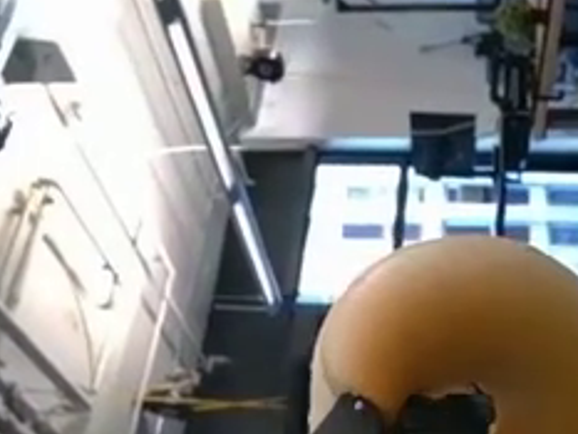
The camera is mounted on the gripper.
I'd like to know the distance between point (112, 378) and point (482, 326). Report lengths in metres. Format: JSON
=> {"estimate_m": 4.286}
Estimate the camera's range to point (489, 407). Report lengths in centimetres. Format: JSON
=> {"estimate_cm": 10.4}
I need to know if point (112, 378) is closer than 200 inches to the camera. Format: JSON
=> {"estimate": true}
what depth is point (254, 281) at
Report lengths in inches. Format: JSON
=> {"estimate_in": 202.4}
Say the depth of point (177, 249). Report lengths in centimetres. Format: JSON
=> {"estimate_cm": 496.7}
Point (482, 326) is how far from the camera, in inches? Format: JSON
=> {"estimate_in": 4.1}
